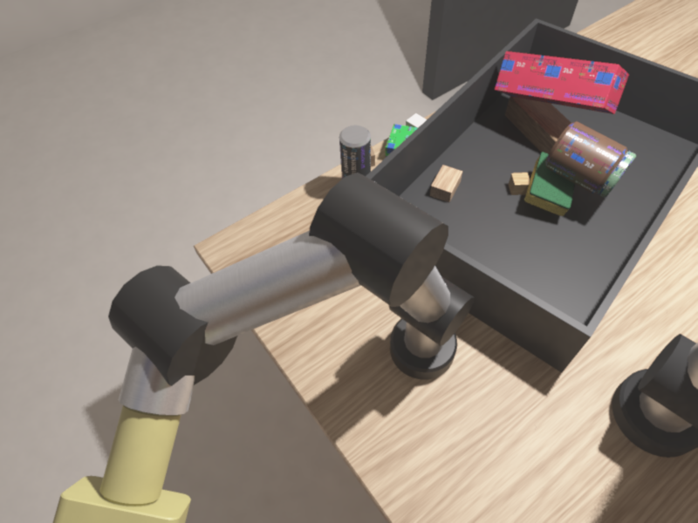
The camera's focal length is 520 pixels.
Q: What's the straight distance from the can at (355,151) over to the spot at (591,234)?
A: 0.432 meters
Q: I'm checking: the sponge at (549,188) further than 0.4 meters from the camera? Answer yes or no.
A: yes
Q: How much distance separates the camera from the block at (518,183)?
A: 0.923 meters
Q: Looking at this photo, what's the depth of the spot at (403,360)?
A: 0.736 meters
